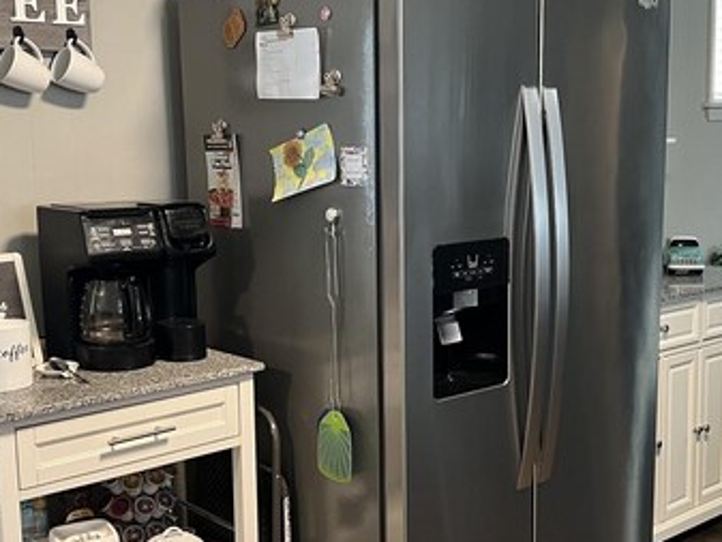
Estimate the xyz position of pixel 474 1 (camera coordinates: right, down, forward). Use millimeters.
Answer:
(228, -541, 2115)

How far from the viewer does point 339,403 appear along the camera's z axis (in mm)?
2229

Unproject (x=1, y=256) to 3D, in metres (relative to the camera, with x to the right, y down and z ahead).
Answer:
(-0.77, -0.03, 2.25)

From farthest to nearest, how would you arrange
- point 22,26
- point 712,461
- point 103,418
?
point 712,461 → point 22,26 → point 103,418

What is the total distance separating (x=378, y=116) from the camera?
2061 mm

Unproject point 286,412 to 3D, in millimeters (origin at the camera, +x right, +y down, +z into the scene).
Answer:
(-171, 323, 2380)

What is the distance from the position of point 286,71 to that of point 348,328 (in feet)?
1.82

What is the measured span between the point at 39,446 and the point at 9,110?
85cm

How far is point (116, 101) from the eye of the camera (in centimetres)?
254

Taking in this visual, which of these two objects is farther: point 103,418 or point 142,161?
point 142,161

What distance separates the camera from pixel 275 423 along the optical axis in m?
2.40

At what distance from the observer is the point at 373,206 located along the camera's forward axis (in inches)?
82.2

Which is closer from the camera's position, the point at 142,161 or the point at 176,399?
the point at 176,399

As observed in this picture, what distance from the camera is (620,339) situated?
2587 mm

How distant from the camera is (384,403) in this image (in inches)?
84.3

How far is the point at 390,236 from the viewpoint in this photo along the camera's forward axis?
2.08 m

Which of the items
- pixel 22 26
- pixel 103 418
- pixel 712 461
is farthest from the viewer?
pixel 712 461

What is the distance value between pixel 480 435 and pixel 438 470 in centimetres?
14

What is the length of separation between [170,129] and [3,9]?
508mm

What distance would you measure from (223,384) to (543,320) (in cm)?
71

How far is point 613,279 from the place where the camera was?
255 centimetres

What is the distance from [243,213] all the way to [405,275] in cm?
51

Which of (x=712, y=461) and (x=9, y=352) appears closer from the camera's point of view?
(x=9, y=352)
